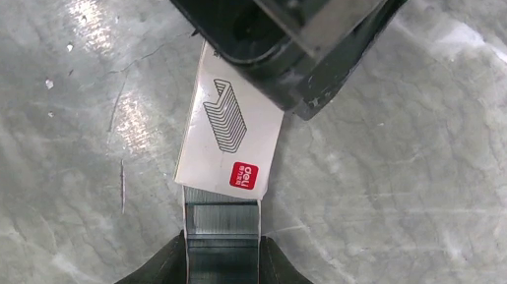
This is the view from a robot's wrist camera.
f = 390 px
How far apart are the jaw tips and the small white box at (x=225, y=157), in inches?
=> 1.5 in
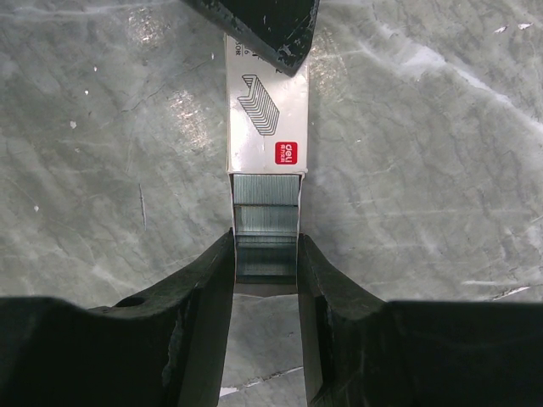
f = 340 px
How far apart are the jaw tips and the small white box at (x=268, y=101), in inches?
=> 2.4 in
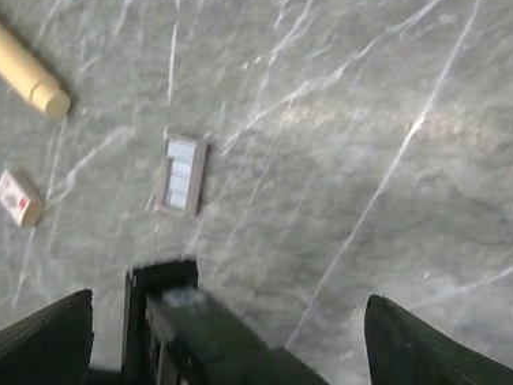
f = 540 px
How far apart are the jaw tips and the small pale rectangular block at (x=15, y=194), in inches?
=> 16.6 in
